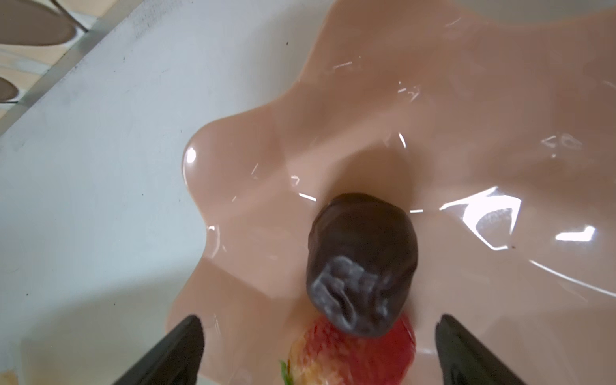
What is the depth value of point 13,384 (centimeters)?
35.6 centimeters.
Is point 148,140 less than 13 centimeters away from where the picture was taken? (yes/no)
No.
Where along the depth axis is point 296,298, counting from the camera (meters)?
0.172 meters.
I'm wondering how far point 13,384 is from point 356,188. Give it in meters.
0.497 meters.
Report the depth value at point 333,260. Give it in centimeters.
11.5 centimeters.
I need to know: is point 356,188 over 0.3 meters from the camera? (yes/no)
No.
